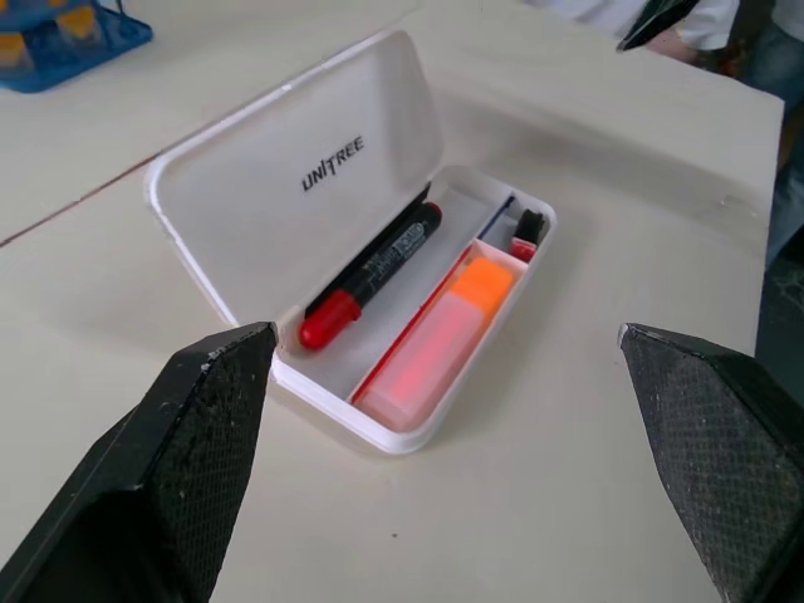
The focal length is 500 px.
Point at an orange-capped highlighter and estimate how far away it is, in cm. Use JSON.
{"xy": [400, 398], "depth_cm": 22.9}
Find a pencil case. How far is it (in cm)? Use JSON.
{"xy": [292, 212], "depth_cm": 23.9}
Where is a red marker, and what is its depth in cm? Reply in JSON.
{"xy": [342, 308], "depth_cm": 24.9}
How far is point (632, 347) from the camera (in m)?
0.10
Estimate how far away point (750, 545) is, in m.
0.06
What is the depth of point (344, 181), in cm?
26.8
